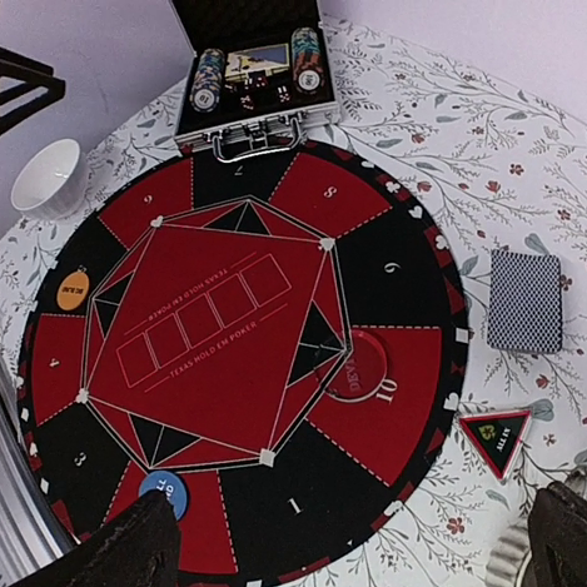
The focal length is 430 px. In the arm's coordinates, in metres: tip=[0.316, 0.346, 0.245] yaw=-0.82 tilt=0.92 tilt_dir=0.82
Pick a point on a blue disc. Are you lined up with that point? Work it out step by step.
Blue disc: pixel (159, 481)
Spot straight below the gripper: (384, 504)
Gap right in the image ≈ -0.189 m
Gap up in the image ≈ 0.013 m
Image right, in the arm's axes = (cos(yaw), sin(yaw)) = (cos(-0.82), sin(-0.82)) = (0.682, -0.731)
Image up, in the arm's axes = (-sin(yaw), cos(yaw)) = (0.731, 0.682)
Move = gap right × image right + gap up × image up = -0.189 × (0.682, -0.731) + 0.013 × (0.731, 0.682) = (-0.119, 0.147) m
Target = tip + move = (0.316, 0.346) + (-0.119, 0.147) = (0.197, 0.493) m
Length of the move = √((-0.119)² + 0.147²) = 0.189 m
Lined up (within 0.02 m)? 0.189 ≥ 0.02, so no
